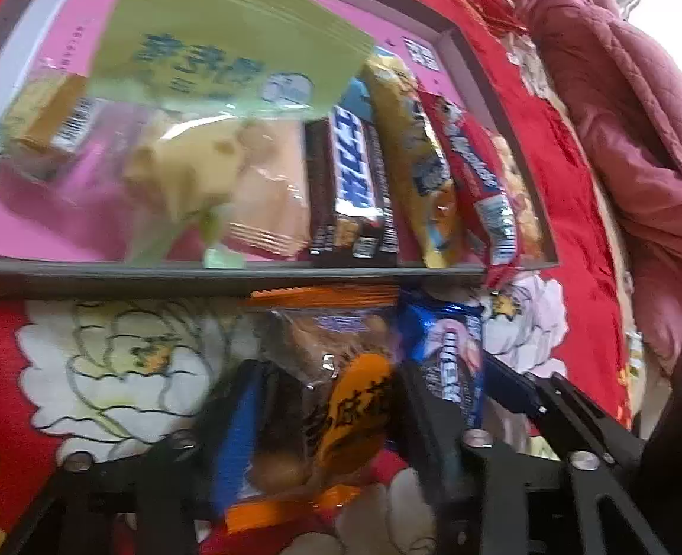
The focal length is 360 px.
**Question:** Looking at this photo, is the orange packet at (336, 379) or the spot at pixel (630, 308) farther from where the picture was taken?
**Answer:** The spot at pixel (630, 308) lies farther out.

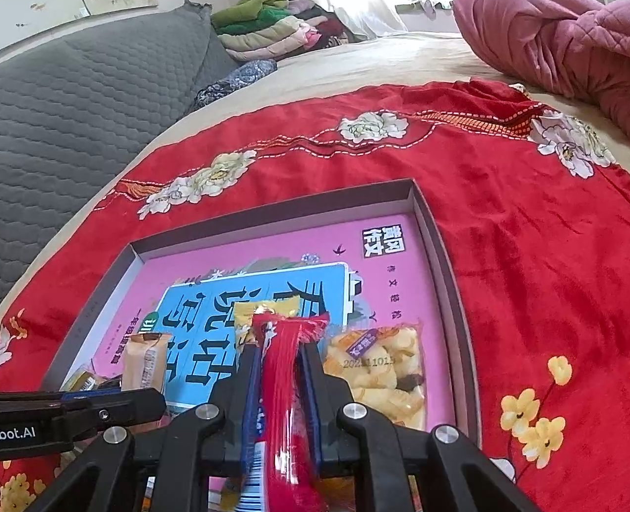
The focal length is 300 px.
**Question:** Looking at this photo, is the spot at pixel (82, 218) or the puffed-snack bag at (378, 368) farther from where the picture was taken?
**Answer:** The spot at pixel (82, 218) lies farther out.

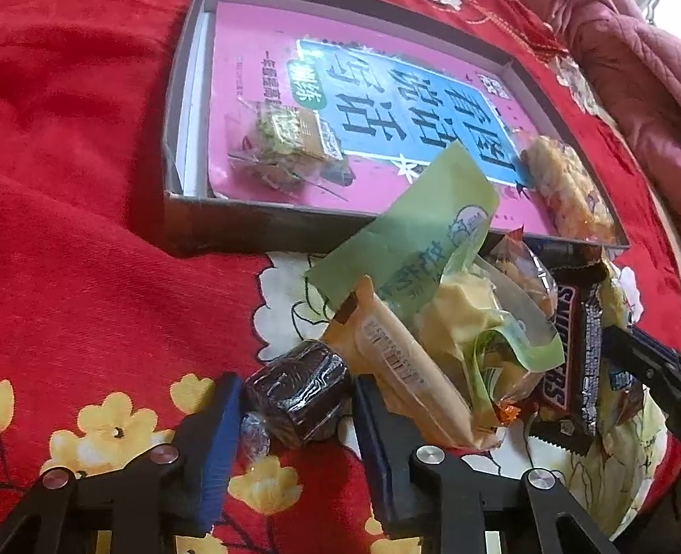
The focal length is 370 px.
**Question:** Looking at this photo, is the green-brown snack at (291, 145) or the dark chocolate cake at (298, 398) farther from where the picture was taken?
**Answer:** The green-brown snack lies farther out.

